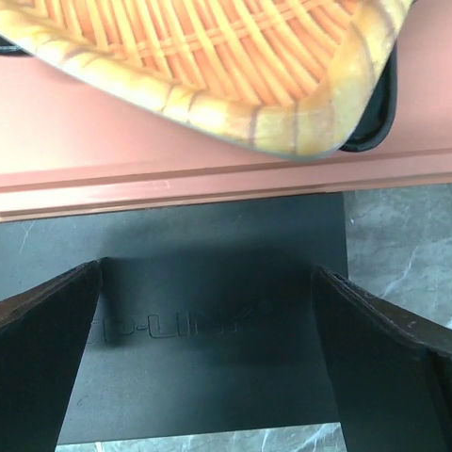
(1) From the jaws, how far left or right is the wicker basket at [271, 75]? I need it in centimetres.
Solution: Right by 1.8 cm
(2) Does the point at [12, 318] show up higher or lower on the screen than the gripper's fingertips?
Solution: Lower
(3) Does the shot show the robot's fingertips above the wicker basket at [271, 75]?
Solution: No
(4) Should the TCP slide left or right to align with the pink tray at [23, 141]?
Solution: Left
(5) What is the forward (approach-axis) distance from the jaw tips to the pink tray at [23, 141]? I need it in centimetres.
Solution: Approximately 4.8 cm
